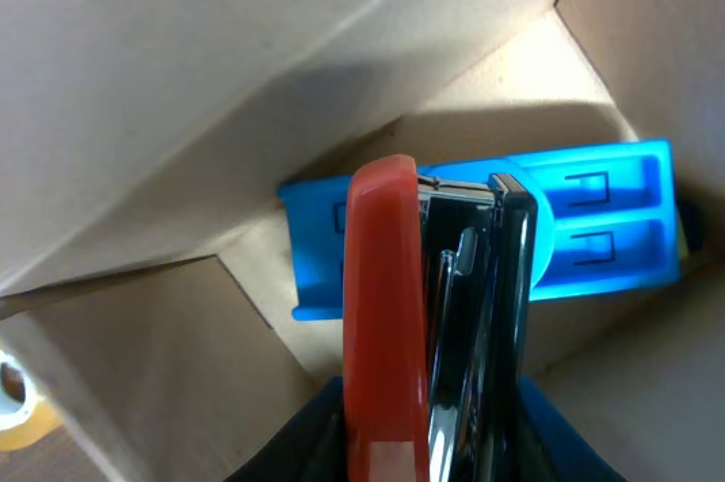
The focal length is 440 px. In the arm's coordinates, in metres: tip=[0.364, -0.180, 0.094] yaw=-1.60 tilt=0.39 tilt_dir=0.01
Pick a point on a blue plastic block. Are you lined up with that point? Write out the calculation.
Blue plastic block: at (601, 187)
Spot straight below the gripper: (420, 400)
Gap right in the image ~ 0.061 m
Gap up in the image ~ 0.051 m
Image right, in the arm's axes = (cos(yaw), sin(yaw)) = (cos(-1.60), sin(-1.60)) = (-0.029, -1.000)
Image up, in the arm's axes = (-sin(yaw), cos(yaw)) = (1.000, -0.029)
Move = gap right * image right + gap up * image up = 0.061 * (-0.029, -1.000) + 0.051 * (1.000, -0.029) = (0.049, -0.062) m
Goal = tip + move = (0.364, -0.180) + (0.049, -0.062) = (0.413, -0.242) m
Distance to move = sqrt(0.049**2 + (-0.062)**2) = 0.079 m
Lined up (within 0.02 m)? 0.079 >= 0.02, so no
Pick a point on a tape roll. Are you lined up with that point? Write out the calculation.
Tape roll: at (22, 414)
Spot straight below the gripper: (420, 400)
Gap right in the image ~ -0.174 m
Gap up in the image ~ -0.049 m
Image right, in the arm's axes = (cos(yaw), sin(yaw)) = (cos(-1.60), sin(-1.60)) = (-0.029, -1.000)
Image up, in the arm's axes = (-sin(yaw), cos(yaw)) = (1.000, -0.029)
Move = gap right * image right + gap up * image up = -0.174 * (-0.029, -1.000) + (-0.049) * (1.000, -0.029) = (-0.044, 0.175) m
Goal = tip + move = (0.364, -0.180) + (-0.044, 0.175) = (0.320, -0.005) m
Distance to move = sqrt((-0.044)**2 + 0.175**2) = 0.180 m
Lined up (within 0.02 m)? 0.180 >= 0.02, so no
